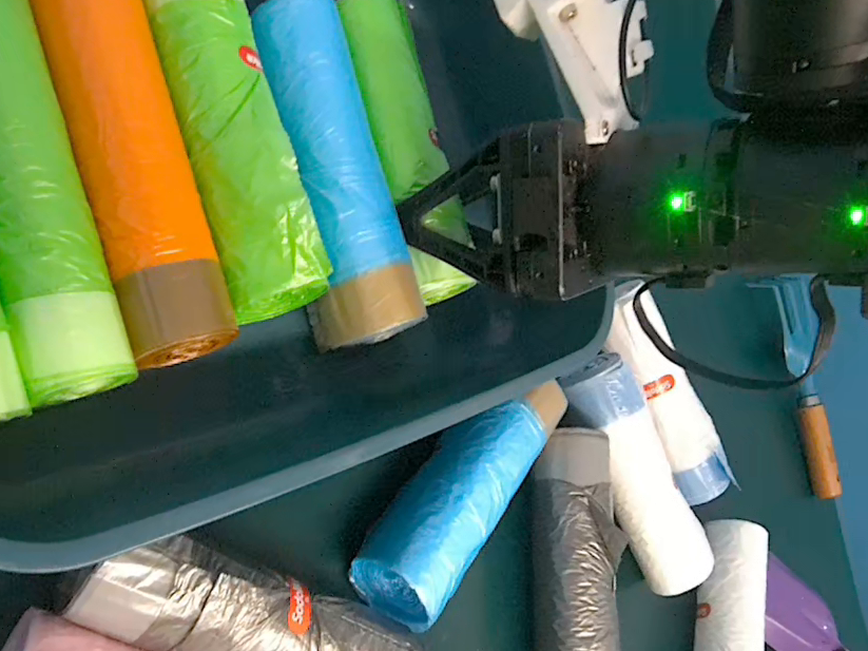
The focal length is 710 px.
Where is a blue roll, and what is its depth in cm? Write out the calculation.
Position in the image: (427, 538)
Opposite edges: (416, 474), (496, 524)
Size in the image = √((496 − 416)² + (524 − 474)²) = 94 px
True size ≈ 4.5 cm
Distance from the camera = focal length × true size ÷ size in the image = 710 × 4.5 ÷ 94 = 34.0 cm
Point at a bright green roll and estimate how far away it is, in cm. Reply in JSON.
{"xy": [370, 11], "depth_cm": 34.4}
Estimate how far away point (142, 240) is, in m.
0.261
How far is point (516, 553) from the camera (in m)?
0.410
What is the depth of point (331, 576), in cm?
33.3
